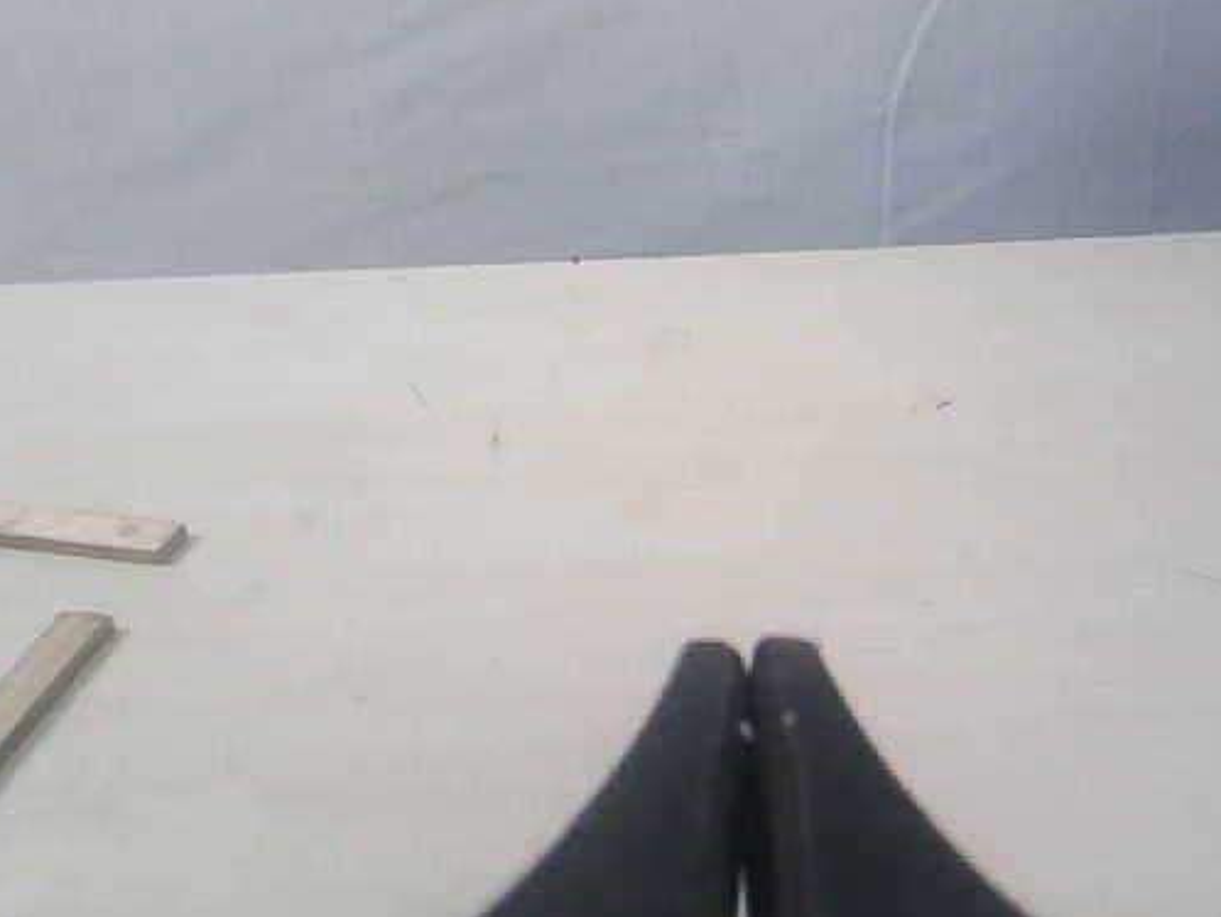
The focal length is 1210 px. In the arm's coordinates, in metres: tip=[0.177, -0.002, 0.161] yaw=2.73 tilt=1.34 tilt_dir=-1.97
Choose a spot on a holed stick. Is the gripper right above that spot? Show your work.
Holed stick: at (77, 530)
Where the gripper would land: below the image
Gap right in the image: about -0.268 m
Gap up in the image: about 0.287 m
Image right, in the arm's axes = (cos(yaw), sin(yaw)) = (cos(2.73), sin(2.73)) = (-0.916, 0.400)
Image up, in the arm's axes = (-sin(yaw), cos(yaw)) = (-0.400, -0.916)
Move = gap right * image right + gap up * image up = -0.268 * (-0.916, 0.400) + 0.287 * (-0.400, -0.916) = (0.131, -0.370) m
Target = tip + move = (0.177, -0.002) + (0.131, -0.370) = (0.308, -0.372) m
Length of the move = sqrt(0.131^2 + (-0.370)^2) = 0.393 m
Lined up (within 0.02 m)? 0.393 >= 0.02, so no
